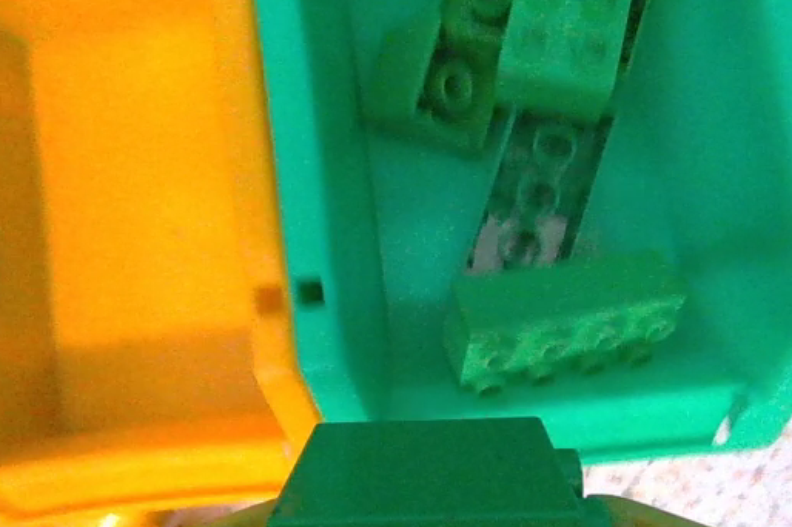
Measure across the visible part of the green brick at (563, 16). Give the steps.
Actual span ≈ 3.1 cm
Edges: (511, 6), (625, 29)
Apparent span = √((625 − 511)² + (29 − 6)²) = 116 px
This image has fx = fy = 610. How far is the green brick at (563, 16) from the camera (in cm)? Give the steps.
Depth = focal length × actual span / apparent span = 610 × 3.1 / 116 = 16.3 cm
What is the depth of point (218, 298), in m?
0.212
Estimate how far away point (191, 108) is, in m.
0.214
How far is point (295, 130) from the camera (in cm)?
13.3
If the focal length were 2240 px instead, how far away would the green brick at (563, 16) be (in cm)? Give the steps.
Depth = focal length × actual span / apparent span = 2240 × 3.1 / 116 = 59.9 cm
